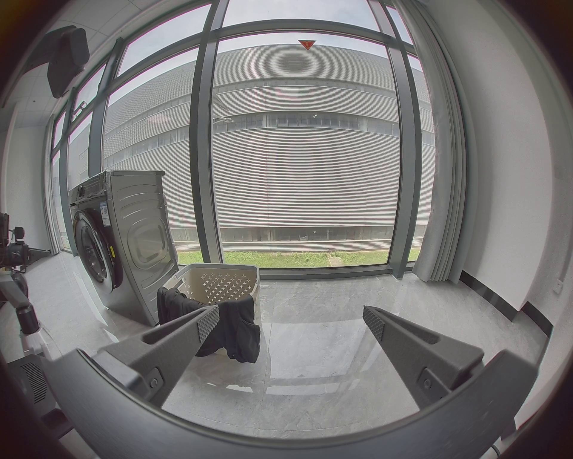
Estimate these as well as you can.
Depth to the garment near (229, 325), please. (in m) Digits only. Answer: 0.430
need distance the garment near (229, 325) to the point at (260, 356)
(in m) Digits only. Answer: 0.291
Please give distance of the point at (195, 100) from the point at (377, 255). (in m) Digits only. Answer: 1.779
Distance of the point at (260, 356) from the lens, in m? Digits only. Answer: 0.557
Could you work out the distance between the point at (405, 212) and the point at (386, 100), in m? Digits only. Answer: 0.870
